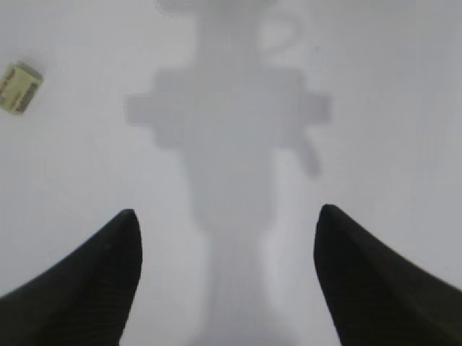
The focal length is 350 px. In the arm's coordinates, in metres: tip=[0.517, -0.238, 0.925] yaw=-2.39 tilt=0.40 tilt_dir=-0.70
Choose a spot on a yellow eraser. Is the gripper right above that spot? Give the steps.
Yellow eraser: pixel (19, 83)
Going straight down, the gripper lands at: (234, 188)
Error right in the image ≈ -0.147 m
Error up in the image ≈ 0.074 m
Image right, in the arm's axes = (cos(yaw), sin(yaw)) = (cos(-2.39), sin(-2.39)) = (-0.731, -0.683)
Image up, in the arm's axes = (-sin(yaw), cos(yaw)) = (0.683, -0.731)
Move = error right × image right + error up × image up = -0.147 × (-0.731, -0.683) + 0.074 × (0.683, -0.731) = (0.158, 0.046) m
Goal = tip + move = (0.517, -0.238) + (0.158, 0.046) = (0.675, -0.192) m
Length of the move = √(0.158² + 0.046²) = 0.165 m
Lined up (within 0.02 m)? 0.165 ≥ 0.02, so no
